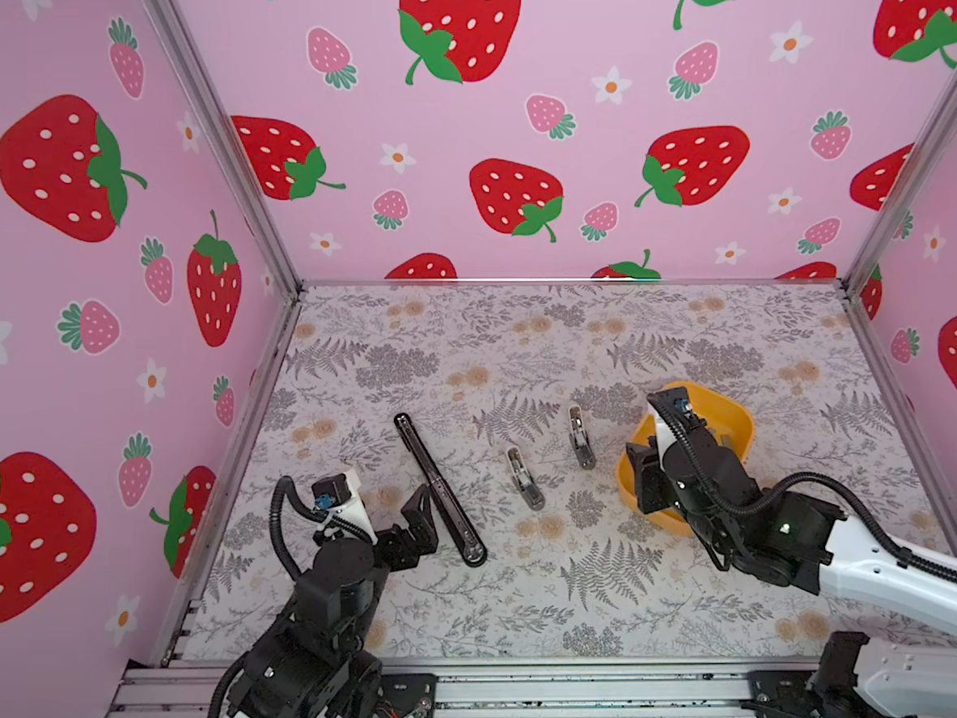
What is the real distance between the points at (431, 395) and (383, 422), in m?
0.10
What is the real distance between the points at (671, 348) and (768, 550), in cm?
61.1
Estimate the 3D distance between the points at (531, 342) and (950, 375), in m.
0.72
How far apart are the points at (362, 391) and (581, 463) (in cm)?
41.7
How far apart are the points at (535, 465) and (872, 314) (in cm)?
78.9
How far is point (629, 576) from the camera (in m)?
0.86
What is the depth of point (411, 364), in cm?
111.0
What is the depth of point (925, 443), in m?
1.05
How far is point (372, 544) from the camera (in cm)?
68.0
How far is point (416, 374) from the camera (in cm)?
109.5
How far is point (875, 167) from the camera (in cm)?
107.2
